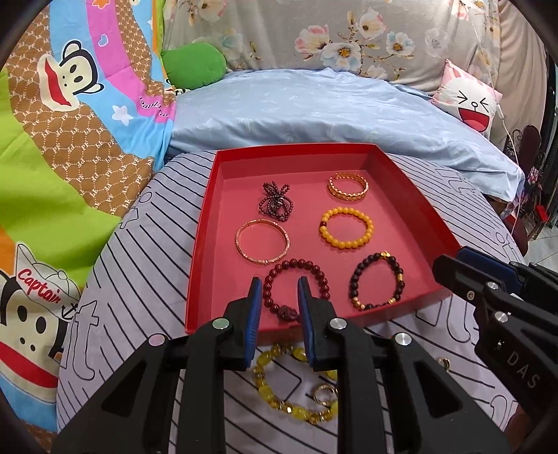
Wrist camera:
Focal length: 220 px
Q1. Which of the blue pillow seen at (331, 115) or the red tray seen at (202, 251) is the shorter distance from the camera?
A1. The red tray.

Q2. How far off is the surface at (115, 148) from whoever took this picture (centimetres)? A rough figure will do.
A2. 31 centimetres.

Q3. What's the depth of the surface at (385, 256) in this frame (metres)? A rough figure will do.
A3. 0.20 metres.

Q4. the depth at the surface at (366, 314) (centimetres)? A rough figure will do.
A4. 12 centimetres.

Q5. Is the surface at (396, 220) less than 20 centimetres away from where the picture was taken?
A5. No.

